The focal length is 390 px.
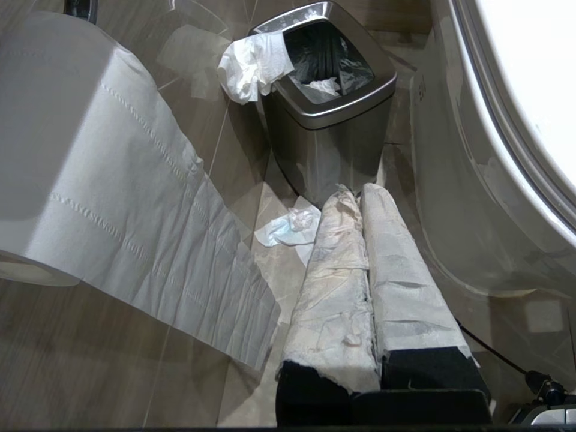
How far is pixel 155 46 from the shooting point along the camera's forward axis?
393 millimetres

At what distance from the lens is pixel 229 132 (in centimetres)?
61.3

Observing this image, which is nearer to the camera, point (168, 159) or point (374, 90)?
point (168, 159)

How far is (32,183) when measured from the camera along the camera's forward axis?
0.139m

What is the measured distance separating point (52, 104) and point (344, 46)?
22.85 inches

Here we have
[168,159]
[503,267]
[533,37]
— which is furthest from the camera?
[503,267]

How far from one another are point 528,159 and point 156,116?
298mm

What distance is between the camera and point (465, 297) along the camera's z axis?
0.687m

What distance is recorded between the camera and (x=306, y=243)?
2.541 ft

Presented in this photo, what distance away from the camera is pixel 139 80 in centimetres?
17.9

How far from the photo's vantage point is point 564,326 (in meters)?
0.628

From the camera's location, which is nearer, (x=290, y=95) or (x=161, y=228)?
(x=161, y=228)

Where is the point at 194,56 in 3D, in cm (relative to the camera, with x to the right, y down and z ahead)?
(-11.0, -19.0, 47.4)

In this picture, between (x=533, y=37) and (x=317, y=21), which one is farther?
(x=317, y=21)

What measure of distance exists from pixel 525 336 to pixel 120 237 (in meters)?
0.695

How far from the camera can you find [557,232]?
30.8cm

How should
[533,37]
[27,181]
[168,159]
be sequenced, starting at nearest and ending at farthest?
[27,181], [168,159], [533,37]

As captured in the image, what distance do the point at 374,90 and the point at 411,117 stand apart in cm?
36.7

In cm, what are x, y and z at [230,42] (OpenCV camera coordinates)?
(-8.2, -25.0, 57.0)

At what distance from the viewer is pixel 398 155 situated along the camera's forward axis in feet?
2.857

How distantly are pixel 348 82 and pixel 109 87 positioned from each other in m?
0.577

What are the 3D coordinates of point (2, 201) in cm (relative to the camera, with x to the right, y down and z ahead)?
(-9.2, -0.5, 13.3)

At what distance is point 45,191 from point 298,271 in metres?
0.631
